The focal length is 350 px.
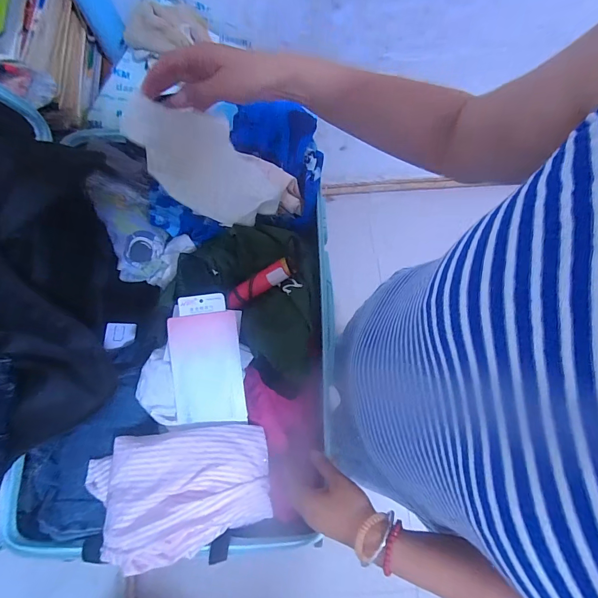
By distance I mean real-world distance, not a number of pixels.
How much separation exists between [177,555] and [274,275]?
377 millimetres

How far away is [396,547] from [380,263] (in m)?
1.38

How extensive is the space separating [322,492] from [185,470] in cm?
18.1

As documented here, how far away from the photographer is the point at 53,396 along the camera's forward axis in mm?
491

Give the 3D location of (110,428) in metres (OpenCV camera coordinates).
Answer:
(-0.274, 0.189, 0.516)

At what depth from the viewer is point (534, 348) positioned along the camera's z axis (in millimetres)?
178

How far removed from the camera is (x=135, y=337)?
648mm

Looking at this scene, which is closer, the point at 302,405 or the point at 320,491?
the point at 320,491

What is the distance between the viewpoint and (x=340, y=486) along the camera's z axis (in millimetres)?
411

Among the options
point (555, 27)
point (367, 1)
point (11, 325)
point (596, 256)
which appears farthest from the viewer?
point (555, 27)

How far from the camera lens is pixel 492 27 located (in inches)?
33.63

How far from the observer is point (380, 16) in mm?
806

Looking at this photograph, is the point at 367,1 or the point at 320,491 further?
the point at 367,1

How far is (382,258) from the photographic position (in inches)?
64.54

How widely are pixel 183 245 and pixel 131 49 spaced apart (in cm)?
45.6

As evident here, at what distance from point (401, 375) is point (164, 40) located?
772 millimetres

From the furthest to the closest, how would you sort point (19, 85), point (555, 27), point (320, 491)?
point (555, 27), point (19, 85), point (320, 491)

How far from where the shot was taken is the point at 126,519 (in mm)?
445

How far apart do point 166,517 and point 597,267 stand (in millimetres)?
492

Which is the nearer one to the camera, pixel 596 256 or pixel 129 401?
pixel 596 256

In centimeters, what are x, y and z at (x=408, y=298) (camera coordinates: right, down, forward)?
(16.3, 0.0, 52.9)

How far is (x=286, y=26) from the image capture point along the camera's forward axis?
802 mm

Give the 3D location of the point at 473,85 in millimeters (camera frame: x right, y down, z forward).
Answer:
(503, -617, 1023)
